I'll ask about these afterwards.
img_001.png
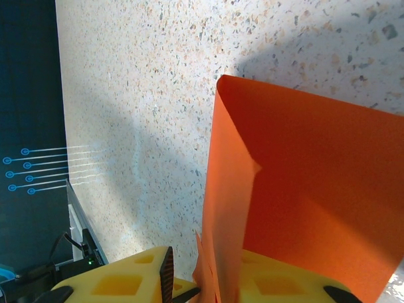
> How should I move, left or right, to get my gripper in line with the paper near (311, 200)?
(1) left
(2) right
2
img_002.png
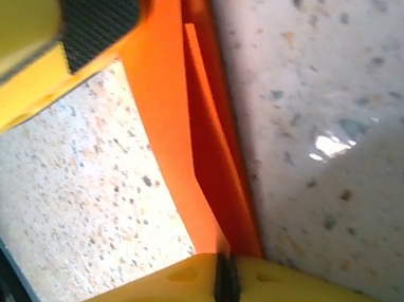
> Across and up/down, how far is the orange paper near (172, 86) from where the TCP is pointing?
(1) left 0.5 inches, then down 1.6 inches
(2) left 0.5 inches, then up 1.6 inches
2
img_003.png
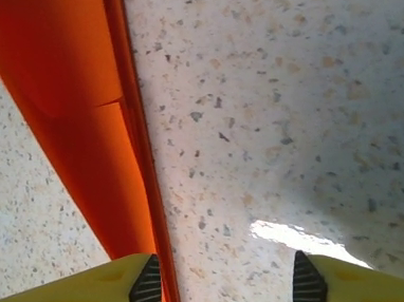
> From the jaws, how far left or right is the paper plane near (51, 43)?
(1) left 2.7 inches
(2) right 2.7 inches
1
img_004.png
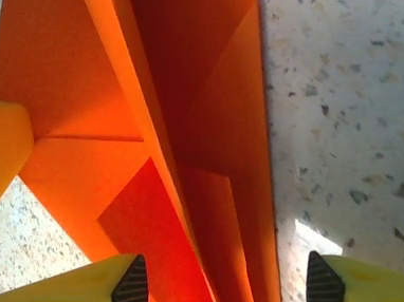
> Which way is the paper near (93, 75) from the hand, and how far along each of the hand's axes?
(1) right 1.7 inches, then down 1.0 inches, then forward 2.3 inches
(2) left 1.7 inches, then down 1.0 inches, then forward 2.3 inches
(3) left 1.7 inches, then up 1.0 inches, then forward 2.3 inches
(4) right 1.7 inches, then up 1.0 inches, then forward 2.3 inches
3
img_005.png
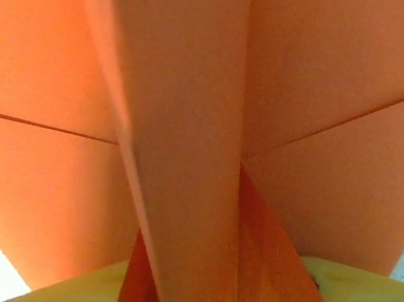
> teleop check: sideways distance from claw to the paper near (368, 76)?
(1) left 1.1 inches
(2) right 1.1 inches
2
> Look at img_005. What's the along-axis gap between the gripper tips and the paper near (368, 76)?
0.4 inches
